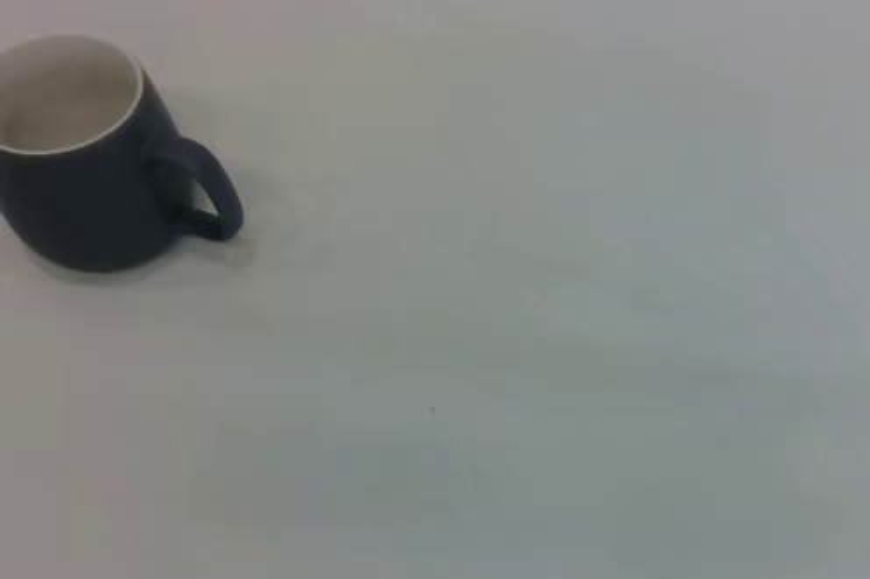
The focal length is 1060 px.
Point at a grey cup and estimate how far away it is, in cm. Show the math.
Position in the image: (90, 160)
Edge pixels: (121, 50), (121, 269)
Size in the image = 269 - 50 = 219 px
True size ≈ 10.7 cm
Distance = focal length · true size / size in the image = 1060 · 10.7 / 219 = 51.8 cm
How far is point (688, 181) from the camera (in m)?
0.602
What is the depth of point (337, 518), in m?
0.495
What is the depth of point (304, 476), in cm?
50.5
